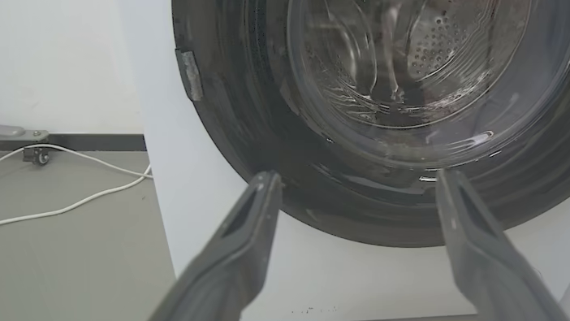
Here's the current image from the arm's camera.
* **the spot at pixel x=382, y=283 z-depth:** 59.4 cm
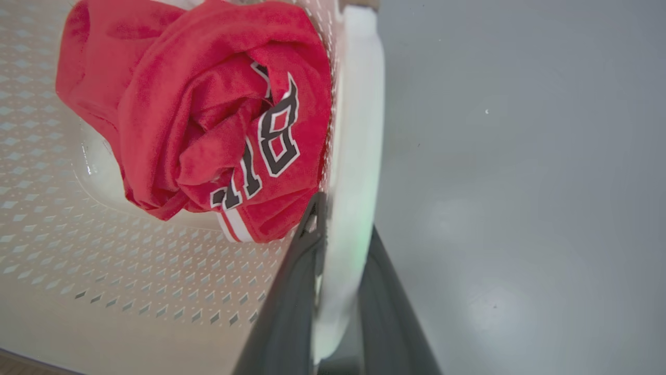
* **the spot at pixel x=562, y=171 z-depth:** 21.7 cm
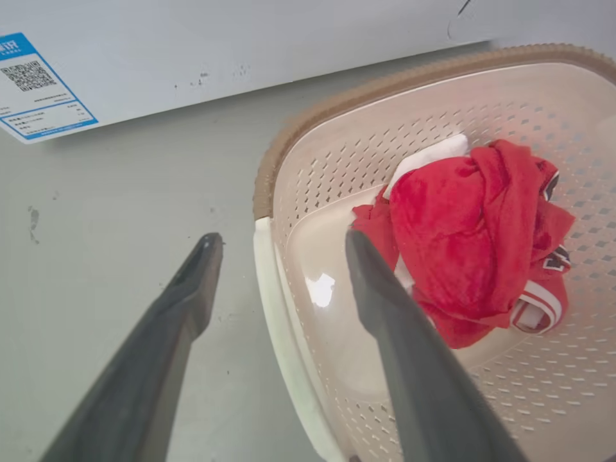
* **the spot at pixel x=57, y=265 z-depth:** 31.1 cm
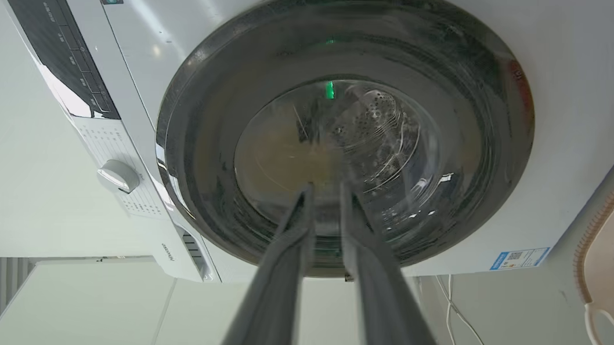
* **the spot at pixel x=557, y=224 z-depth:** 51.7 cm
